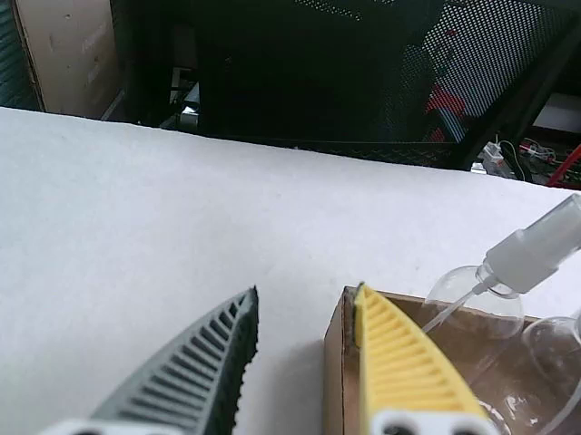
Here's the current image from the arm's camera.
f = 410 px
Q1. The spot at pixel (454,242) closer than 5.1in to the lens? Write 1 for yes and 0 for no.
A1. 0

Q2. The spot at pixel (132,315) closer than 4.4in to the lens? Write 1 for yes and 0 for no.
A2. 0

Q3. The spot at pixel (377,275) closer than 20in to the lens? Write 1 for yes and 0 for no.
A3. 1

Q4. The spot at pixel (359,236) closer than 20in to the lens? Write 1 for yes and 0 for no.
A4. 1

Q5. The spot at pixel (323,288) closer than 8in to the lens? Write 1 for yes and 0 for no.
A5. 0

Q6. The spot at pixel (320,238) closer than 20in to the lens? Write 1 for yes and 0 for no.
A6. 1

